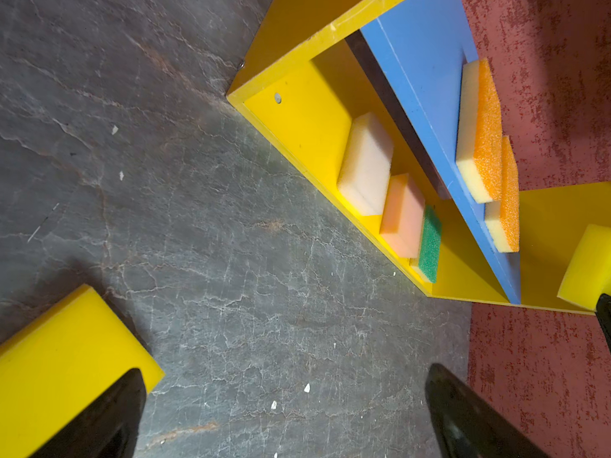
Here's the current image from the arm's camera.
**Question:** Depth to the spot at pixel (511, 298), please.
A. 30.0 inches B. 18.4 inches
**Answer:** B

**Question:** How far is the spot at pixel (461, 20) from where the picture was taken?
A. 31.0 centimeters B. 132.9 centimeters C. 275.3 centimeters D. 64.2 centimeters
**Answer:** A

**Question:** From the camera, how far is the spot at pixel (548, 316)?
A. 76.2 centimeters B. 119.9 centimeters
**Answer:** A

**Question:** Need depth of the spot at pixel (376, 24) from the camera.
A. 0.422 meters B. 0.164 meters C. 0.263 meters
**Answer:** B

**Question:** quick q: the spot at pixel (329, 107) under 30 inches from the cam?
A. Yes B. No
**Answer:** A

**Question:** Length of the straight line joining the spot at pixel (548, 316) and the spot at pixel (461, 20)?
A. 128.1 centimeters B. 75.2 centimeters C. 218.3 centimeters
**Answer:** B

